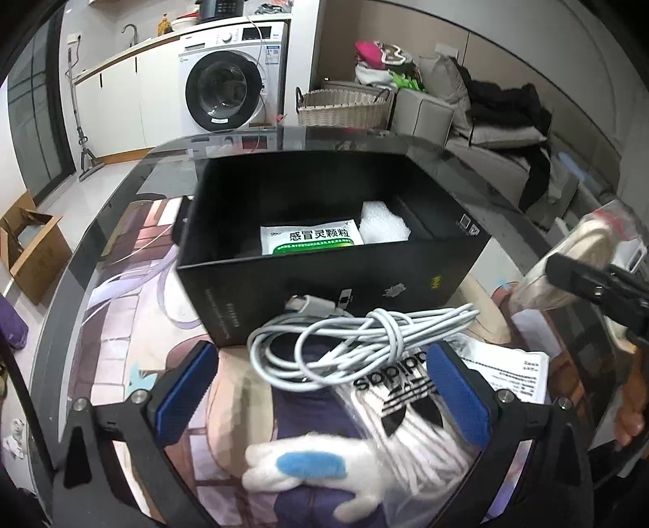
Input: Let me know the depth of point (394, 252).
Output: 0.119 m
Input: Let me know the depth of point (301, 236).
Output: 0.205 m
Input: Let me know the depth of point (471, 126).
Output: 1.011 m
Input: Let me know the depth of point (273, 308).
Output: 0.126 m
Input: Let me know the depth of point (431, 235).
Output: 0.190 m
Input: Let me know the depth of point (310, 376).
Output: 0.105 m
